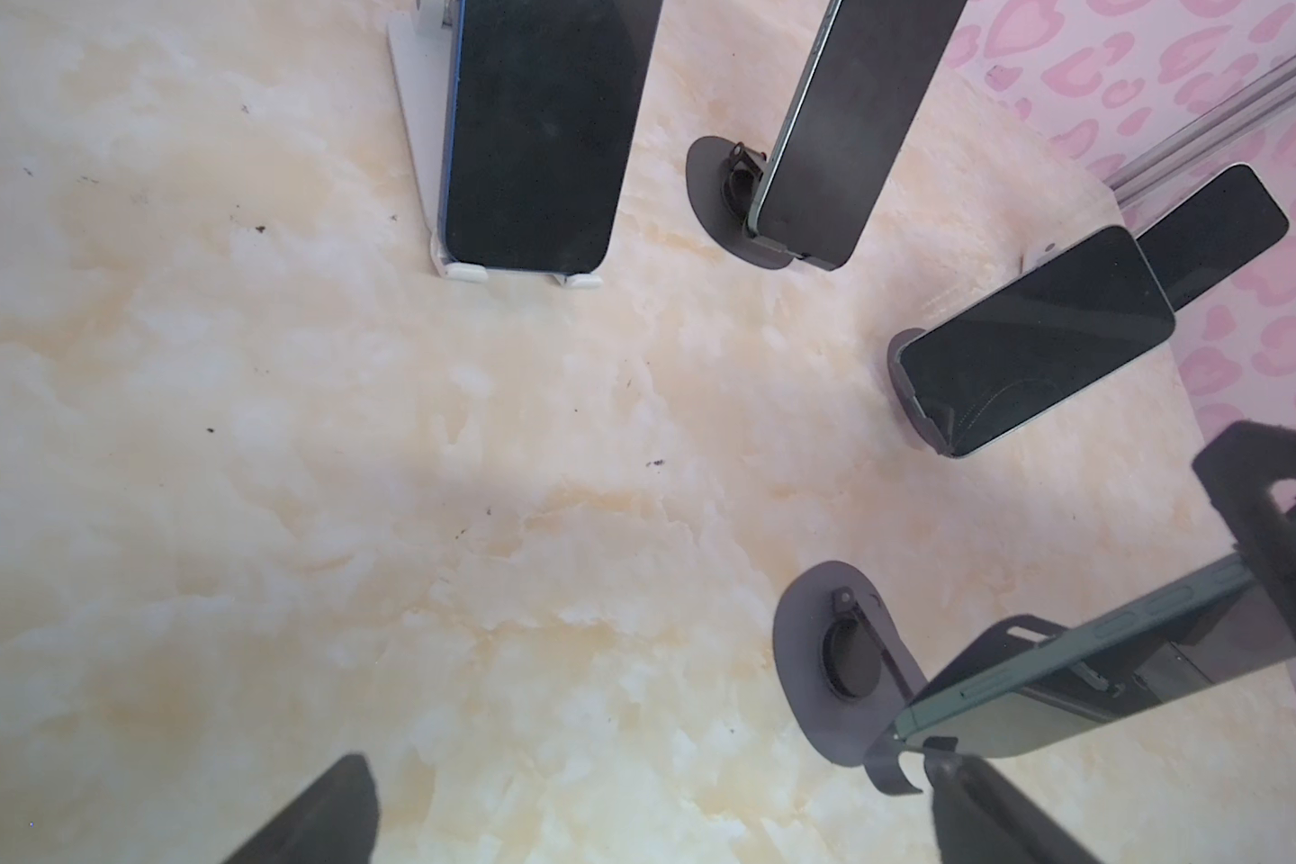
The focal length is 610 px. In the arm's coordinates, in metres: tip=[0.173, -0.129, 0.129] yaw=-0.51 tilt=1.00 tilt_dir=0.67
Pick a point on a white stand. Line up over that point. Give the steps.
White stand: at (422, 35)
Spot straight below the gripper: (445, 770)
Gap right in the image ≈ -0.050 m
Gap up in the image ≈ 0.276 m
Image right, in the arm's axes = (cos(yaw), sin(yaw)) = (cos(-0.51), sin(-0.51)) = (0.873, -0.488)
Image up, in the arm's axes = (-sin(yaw), cos(yaw)) = (0.488, 0.873)
Move = gap right × image right + gap up × image up = -0.050 × (0.873, -0.488) + 0.276 × (0.488, 0.873) = (0.091, 0.265) m
Goal = tip + move = (0.173, -0.129) + (0.091, 0.265) = (0.264, 0.136) m
Distance to move = √(0.091² + 0.265²) = 0.280 m
Already lined up (within 0.02 m)? 0.280 ≥ 0.02, so no
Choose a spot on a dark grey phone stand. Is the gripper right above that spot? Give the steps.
Dark grey phone stand: at (722, 166)
Spot straight below the gripper: (445, 770)
Gap right in the image ≈ 0.119 m
Gap up in the image ≈ 0.299 m
Image right, in the arm's axes = (cos(yaw), sin(yaw)) = (cos(-0.51), sin(-0.51)) = (0.873, -0.488)
Image up, in the arm's axes = (-sin(yaw), cos(yaw)) = (0.488, 0.873)
Move = gap right × image right + gap up × image up = 0.119 × (0.873, -0.488) + 0.299 × (0.488, 0.873) = (0.250, 0.203) m
Goal = tip + move = (0.173, -0.129) + (0.250, 0.203) = (0.423, 0.074) m
Distance to move = √(0.250² + 0.203²) = 0.322 m
Lined up (within 0.02 m)? 0.322 ≥ 0.02, so no
